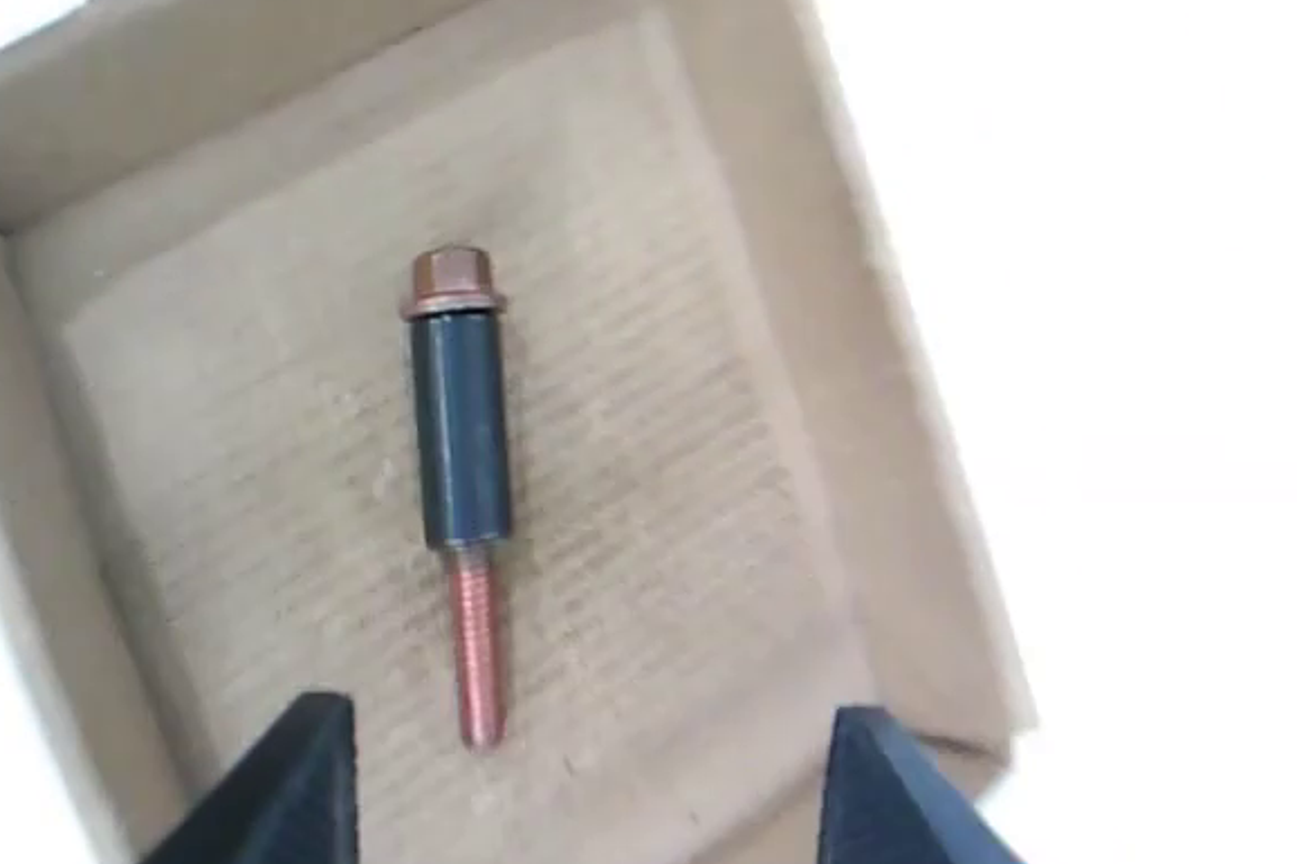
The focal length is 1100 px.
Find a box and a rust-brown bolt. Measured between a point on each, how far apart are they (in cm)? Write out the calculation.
Box: at (146, 223), depth ≈ 20.7 cm
Rust-brown bolt: at (452, 310), depth ≈ 20.5 cm
Offset in the image plane ≈ 5.9 cm
Depth offset = 20.7 − 20.5 = 0.2 cm
Straight-line distance = √(offset in the image plane² + depth offset²) = √(5.9² + 0.2²) = 5.9 cm
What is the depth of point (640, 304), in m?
0.228
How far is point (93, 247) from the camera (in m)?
0.205
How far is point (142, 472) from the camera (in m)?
0.209
